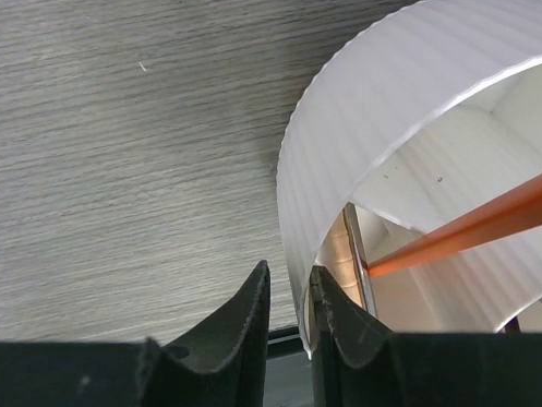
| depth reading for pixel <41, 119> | 182 mm. |
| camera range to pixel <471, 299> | 128 mm. |
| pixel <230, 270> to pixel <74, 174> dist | 93 mm. |
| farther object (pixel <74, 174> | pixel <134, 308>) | Pixel <134, 308>. |
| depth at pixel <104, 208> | 209 mm. |
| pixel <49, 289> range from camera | 234 mm. |
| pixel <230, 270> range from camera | 240 mm. |
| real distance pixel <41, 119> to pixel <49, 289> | 99 mm. |
